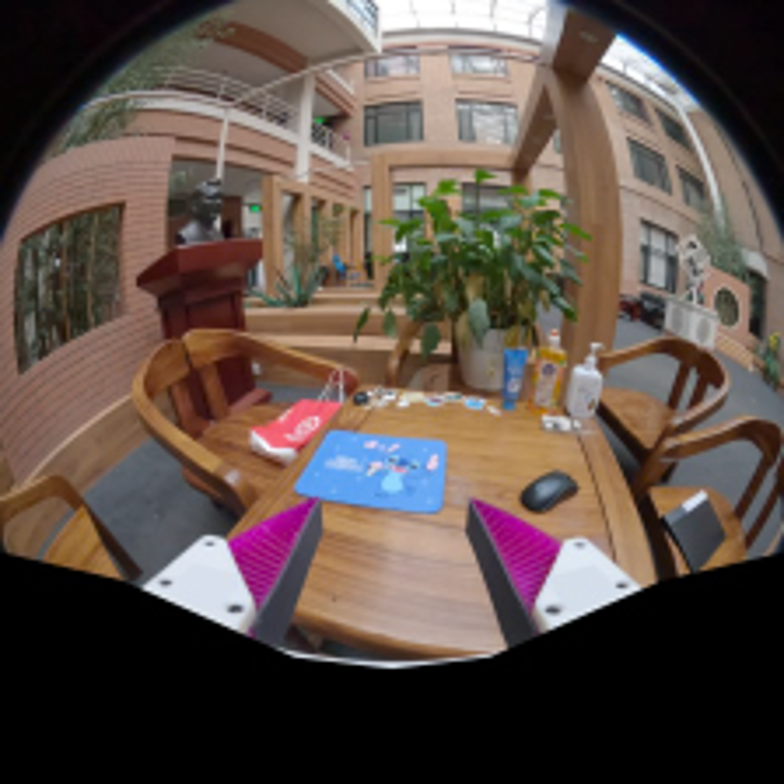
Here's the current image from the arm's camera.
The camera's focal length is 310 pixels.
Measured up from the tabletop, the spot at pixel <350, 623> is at 0.000 metres.
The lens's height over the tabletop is 0.376 metres.
